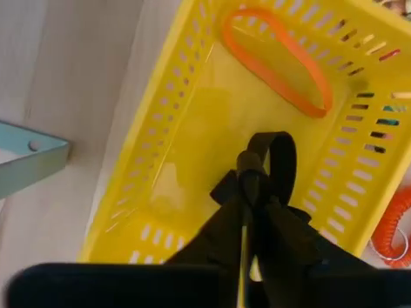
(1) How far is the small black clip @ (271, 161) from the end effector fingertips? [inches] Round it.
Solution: 2 inches
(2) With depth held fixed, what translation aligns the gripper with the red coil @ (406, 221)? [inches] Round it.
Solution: Right 4 inches and down 2 inches
